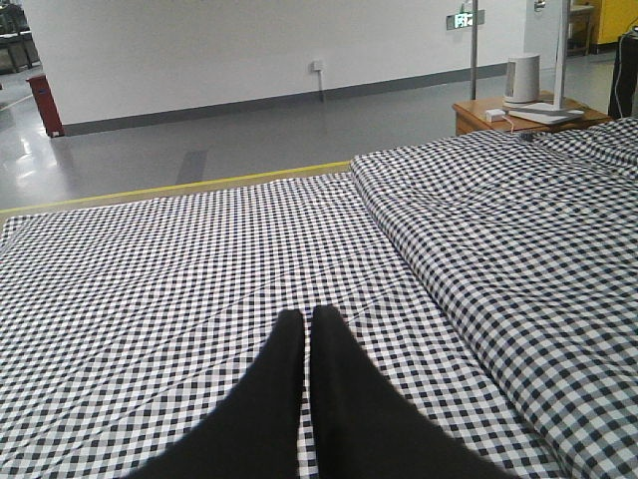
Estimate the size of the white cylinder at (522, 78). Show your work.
Real span ≈ 18.0 cm
Edges: (521, 103), (523, 54)
Apparent span = √((523 − 521)² + (103 − 54)²) = 49 px
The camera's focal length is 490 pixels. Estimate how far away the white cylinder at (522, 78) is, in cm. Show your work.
Distance from the camera = focal length × real span ÷ apparent span = 490 × 18.0 ÷ 49 = 180.0 cm
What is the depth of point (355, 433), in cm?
6.8
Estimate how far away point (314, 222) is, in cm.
122.8
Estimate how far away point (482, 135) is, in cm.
141.5
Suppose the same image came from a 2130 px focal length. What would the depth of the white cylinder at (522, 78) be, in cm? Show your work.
Distance from the camera = focal length × real span ÷ apparent span = 2130 × 18.0 ÷ 49 = 782.4 cm
